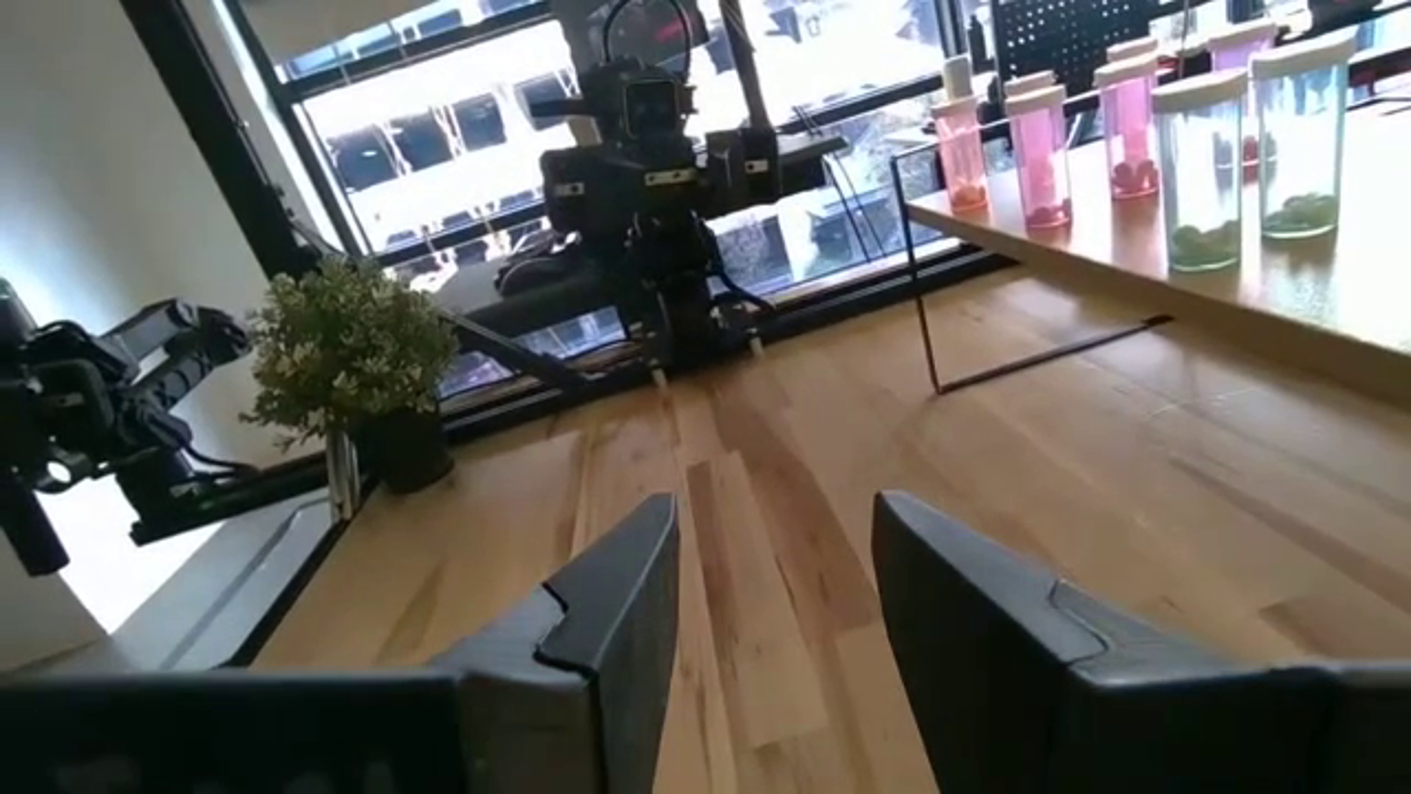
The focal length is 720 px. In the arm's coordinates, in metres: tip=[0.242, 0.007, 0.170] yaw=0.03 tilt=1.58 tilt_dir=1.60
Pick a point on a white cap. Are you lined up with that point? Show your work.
White cap: at (1198, 91)
Going straight down, the gripper lands: below the picture
Error right in the picture ≈ 0.155 m
Error up in the picture ≈ 0.149 m
Picture right, in the arm's axes = (cos(yaw), sin(yaw)) = (cos(0.03), sin(0.03)) = (1.000, 0.030)
Picture up, in the arm's axes = (-sin(yaw), cos(yaw)) = (-0.030, 1.000)
Move = error right * picture right + error up * picture up = 0.155 * (1.000, 0.030) + 0.149 * (-0.030, 1.000) = (0.151, 0.154) m
New position = tip + move = (0.242, 0.007) + (0.151, 0.154) = (0.393, 0.161) m
Distance to move = sqrt(0.151^2 + 0.154^2) = 0.216 m
Lined up (within 0.02 m)? 0.216 >= 0.02, so no
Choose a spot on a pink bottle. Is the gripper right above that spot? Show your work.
Pink bottle: at (1030, 109)
Going straight down, the gripper lands: below the picture
Error right in the picture ≈ 0.180 m
Error up in the picture ≈ 0.349 m
Picture right, in the arm's axes = (cos(yaw), sin(yaw)) = (cos(0.03), sin(0.03)) = (1.000, 0.030)
Picture up, in the arm's axes = (-sin(yaw), cos(yaw)) = (-0.030, 1.000)
Move = error right * picture right + error up * picture up = 0.180 * (1.000, 0.030) + 0.349 * (-0.030, 1.000) = (0.170, 0.354) m
New position = tip + move = (0.242, 0.007) + (0.170, 0.354) = (0.412, 0.361) m
Distance to move = sqrt(0.170^2 + 0.354^2) = 0.393 m
Lined up (within 0.02 m)? 0.393 >= 0.02, so no
